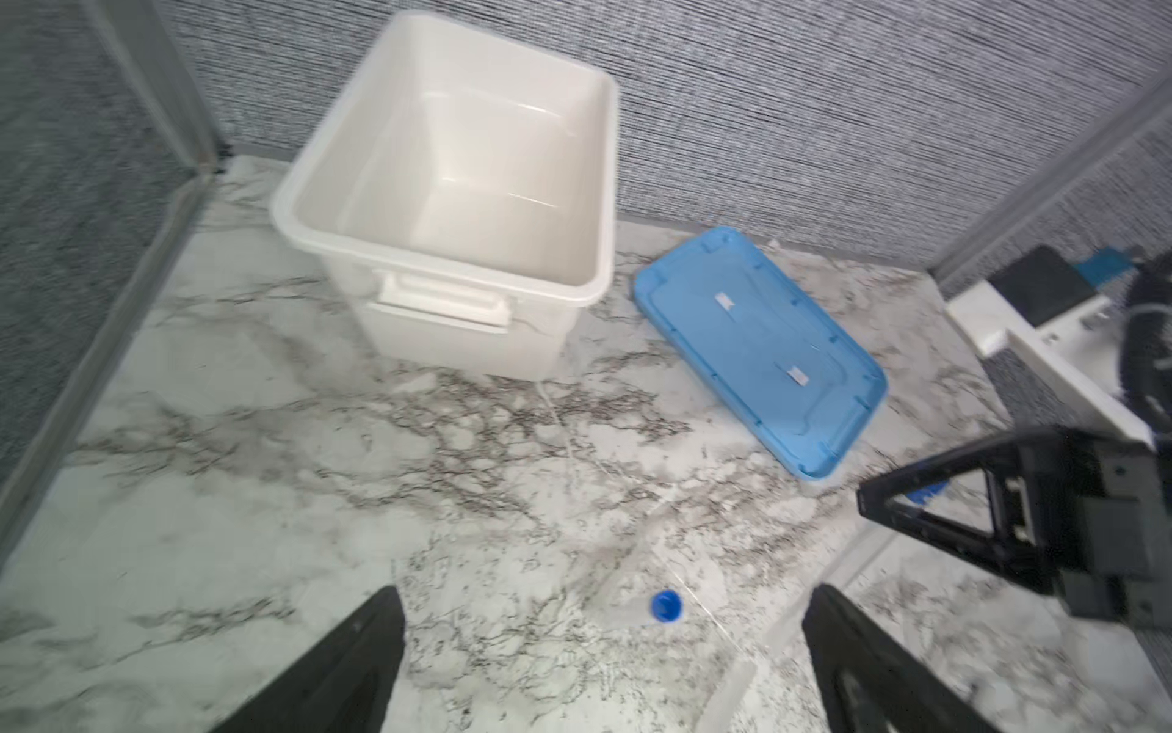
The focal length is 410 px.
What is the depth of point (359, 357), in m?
0.418
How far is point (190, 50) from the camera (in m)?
0.455
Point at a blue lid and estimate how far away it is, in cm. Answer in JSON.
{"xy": [763, 344], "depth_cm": 56.3}
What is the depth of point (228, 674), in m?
0.287
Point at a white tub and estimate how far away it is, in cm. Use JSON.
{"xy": [445, 192], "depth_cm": 54.7}
